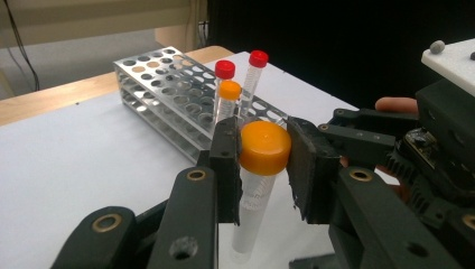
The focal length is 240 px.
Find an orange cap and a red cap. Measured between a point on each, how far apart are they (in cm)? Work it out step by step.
Orange cap: pixel (264, 137), depth ≈ 10.3 cm
Red cap: pixel (258, 58), depth ≈ 27.2 cm
Difference across the image ≈ 8.7 cm
Depth difference = 27.2 - 10.3 = 16.9 cm
Straight-line distance = √(difference across the image² + depth difference²) = √(8.7² + 16.9²) = 19.0 cm
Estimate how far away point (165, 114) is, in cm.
31.9
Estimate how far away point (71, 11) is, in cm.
125.7
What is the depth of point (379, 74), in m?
0.96
